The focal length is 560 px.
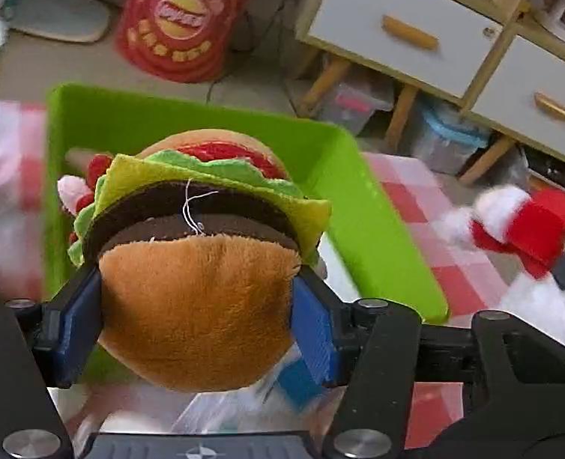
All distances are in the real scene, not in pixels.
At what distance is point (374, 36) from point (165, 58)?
42.2 centimetres

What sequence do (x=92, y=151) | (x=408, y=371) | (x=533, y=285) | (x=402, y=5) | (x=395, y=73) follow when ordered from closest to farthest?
(x=408, y=371)
(x=533, y=285)
(x=92, y=151)
(x=402, y=5)
(x=395, y=73)

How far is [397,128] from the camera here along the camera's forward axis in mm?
1200

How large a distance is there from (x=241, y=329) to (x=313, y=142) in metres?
0.345

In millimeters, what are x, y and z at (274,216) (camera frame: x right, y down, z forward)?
(-2, -3, 146)

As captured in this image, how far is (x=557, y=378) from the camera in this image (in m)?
0.085

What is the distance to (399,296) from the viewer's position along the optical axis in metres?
0.392

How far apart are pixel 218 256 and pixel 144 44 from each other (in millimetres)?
1046

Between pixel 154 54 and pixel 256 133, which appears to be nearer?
pixel 256 133

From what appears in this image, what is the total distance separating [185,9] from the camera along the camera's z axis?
1.006 m

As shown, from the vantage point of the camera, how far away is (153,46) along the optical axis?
1064mm

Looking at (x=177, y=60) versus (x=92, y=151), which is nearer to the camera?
(x=92, y=151)

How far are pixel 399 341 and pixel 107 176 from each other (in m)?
0.088

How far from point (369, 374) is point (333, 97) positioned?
1124mm

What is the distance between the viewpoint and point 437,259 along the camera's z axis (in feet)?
1.672

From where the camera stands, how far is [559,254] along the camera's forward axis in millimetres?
216

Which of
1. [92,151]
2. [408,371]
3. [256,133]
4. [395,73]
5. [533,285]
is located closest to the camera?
[408,371]

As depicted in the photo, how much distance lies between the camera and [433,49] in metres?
1.034

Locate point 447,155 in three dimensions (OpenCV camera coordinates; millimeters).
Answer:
(385, -161, 1252)

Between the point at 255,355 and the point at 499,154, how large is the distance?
1.236 meters

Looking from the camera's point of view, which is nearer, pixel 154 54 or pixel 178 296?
pixel 178 296

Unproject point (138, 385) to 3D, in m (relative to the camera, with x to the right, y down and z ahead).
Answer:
(-0.079, 0.090, 0.301)

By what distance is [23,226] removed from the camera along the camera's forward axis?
341 mm
